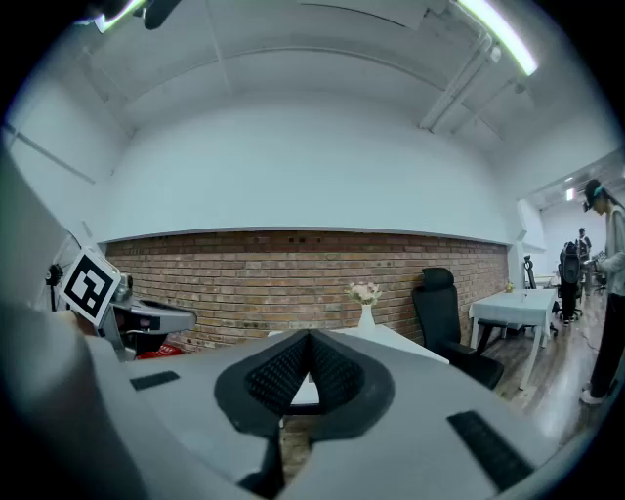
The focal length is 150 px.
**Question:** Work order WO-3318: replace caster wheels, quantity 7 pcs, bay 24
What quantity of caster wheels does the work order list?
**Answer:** The work order lists 7 pcs of caster wheels.

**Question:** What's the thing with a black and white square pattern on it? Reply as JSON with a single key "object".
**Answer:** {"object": "fiducial marker"}

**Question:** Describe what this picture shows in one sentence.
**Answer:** A fisheye view from a gripper shows a room with a brick and white wall, a vase of flowers, a black office chair, tables, and people standing off to the right.

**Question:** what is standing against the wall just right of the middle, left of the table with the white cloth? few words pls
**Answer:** a black office chair

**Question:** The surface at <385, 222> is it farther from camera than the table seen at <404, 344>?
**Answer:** yes

